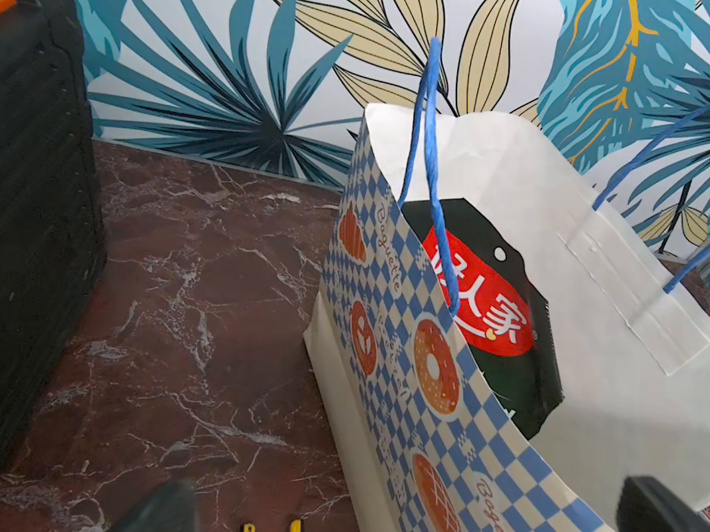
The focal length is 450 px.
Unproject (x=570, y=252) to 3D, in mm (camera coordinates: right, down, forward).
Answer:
(179, -11, 351)

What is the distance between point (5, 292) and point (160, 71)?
376 millimetres

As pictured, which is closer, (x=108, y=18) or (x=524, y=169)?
(x=524, y=169)

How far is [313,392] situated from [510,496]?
30.1 centimetres

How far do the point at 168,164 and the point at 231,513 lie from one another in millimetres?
428

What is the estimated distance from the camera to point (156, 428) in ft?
1.372

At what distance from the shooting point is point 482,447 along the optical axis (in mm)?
201

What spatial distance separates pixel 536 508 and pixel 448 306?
87 mm

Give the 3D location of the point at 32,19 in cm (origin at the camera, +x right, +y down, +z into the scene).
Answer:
(-18.6, -13.6, 27.9)

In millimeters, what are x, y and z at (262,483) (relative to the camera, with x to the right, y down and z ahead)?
(-77, 175, 409)

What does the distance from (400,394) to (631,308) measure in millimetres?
181

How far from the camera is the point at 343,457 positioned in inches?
16.67

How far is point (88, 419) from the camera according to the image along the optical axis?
1.347 ft

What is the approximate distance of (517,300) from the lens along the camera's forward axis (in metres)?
0.277

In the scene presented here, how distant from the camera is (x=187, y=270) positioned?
531 millimetres

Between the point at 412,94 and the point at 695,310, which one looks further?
the point at 412,94

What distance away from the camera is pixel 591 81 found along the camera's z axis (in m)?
0.618

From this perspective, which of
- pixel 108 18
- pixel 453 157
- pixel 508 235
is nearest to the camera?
pixel 453 157

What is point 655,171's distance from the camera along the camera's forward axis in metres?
0.735

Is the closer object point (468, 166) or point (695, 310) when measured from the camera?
point (695, 310)

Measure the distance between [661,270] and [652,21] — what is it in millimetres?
472

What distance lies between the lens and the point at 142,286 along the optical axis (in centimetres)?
50.3

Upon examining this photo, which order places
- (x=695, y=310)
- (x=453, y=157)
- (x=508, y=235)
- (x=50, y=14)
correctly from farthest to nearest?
(x=508, y=235) → (x=453, y=157) → (x=50, y=14) → (x=695, y=310)
